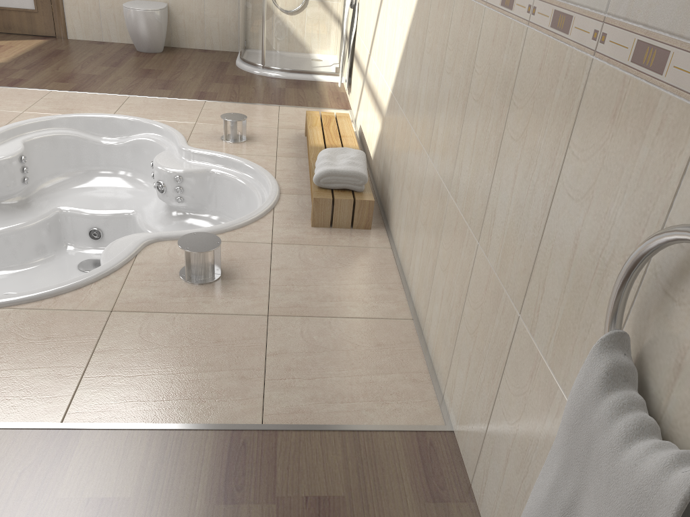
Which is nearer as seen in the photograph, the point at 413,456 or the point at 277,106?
the point at 413,456

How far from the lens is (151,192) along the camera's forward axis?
3.59m

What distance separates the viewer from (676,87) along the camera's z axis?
29.5 inches

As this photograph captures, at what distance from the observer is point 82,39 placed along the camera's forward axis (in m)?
5.39

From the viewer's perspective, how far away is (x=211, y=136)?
3.45 metres

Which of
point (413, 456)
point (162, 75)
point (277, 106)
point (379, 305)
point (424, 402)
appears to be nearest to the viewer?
point (413, 456)

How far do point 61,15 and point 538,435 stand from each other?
221 inches

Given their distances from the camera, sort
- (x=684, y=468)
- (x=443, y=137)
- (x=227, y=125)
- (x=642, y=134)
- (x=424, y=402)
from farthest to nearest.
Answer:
(x=227, y=125) → (x=443, y=137) → (x=424, y=402) → (x=642, y=134) → (x=684, y=468)

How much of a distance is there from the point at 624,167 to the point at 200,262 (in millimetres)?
1534

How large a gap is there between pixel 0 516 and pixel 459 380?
3.59ft

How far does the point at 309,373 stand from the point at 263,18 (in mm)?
3713

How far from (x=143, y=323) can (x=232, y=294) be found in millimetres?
317

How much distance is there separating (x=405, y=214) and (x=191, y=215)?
1475 mm

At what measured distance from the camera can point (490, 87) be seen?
1.42m

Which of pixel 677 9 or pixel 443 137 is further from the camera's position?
pixel 443 137

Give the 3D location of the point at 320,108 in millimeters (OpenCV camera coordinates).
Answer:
(-171, -1044, 4161)

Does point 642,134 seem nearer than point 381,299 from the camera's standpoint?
Yes

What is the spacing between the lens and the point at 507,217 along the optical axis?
128 centimetres

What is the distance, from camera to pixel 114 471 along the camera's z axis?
1.39 metres

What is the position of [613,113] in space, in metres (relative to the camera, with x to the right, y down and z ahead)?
(0.40, -0.22, 0.89)

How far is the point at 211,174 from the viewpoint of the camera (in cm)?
317

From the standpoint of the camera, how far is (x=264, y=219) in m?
2.59

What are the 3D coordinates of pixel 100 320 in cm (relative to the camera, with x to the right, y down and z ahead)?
(-77, 20, 187)
